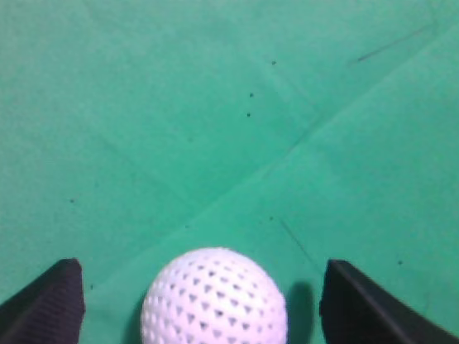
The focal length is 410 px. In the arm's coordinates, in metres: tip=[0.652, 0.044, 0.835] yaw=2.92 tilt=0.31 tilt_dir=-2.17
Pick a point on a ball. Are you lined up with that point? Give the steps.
Ball: pixel (213, 309)
Going straight down, the gripper lands at: (206, 290)
Offset right in the image ~ -0.002 m
Offset up in the image ~ 0.004 m
Image right, in the arm's axes = (cos(yaw), sin(yaw)) = (cos(2.92), sin(2.92)) = (-0.976, 0.220)
Image up, in the arm's axes = (-sin(yaw), cos(yaw)) = (-0.220, -0.976)
Move = offset right * image right + offset up * image up = -0.002 * (-0.976, 0.220) + 0.004 * (-0.220, -0.976) = (0.001, -0.004) m
Target = tip + move = (0.652, 0.044) + (0.001, -0.004) = (0.653, 0.040) m
Length of the move = sqrt(0.001**2 + (-0.004)**2) = 0.004 m
Lined up (within 0.02 m)? 0.004 < 0.02, so yes
